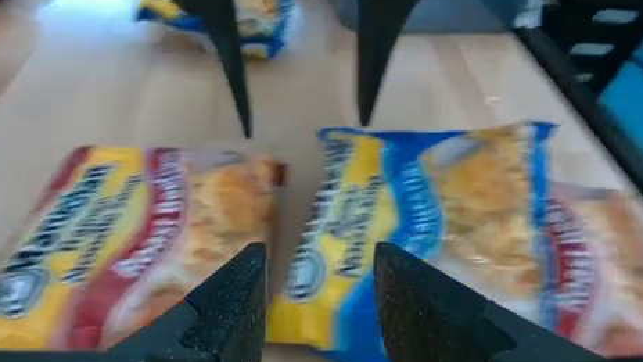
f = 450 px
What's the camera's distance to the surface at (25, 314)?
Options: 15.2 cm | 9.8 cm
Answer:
15.2 cm
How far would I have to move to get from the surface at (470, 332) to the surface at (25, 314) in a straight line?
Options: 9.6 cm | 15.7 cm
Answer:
15.7 cm
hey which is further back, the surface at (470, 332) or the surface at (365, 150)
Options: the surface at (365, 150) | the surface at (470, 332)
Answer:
the surface at (365, 150)
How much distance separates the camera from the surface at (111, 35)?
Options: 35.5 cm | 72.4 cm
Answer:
35.5 cm
